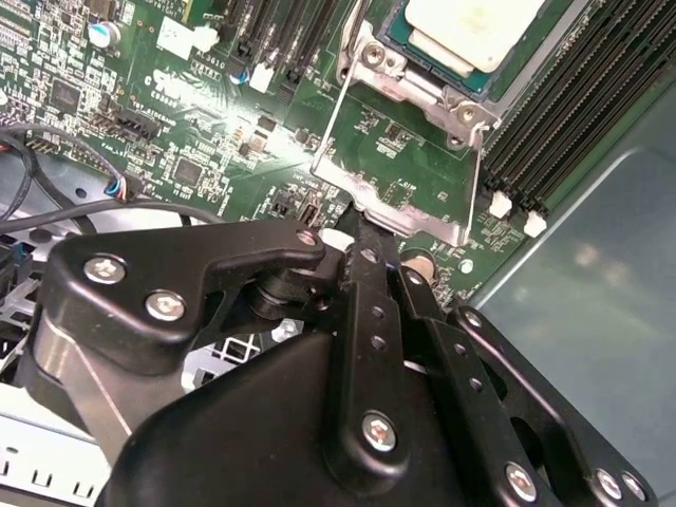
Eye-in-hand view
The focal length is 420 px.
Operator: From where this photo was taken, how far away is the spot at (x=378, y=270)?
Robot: About 4.8 inches
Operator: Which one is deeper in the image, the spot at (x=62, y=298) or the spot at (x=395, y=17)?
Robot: The spot at (x=395, y=17)
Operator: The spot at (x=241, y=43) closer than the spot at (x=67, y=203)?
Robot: Yes
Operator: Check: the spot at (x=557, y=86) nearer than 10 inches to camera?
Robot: Yes
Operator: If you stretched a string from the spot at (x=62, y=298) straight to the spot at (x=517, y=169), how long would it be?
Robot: About 7.1 inches
